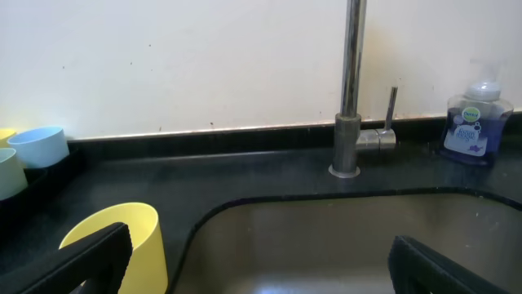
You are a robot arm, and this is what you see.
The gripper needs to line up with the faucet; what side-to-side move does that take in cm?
Right 13.1 cm.
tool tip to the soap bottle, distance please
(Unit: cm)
44.5 cm.
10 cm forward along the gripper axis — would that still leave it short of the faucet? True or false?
True.
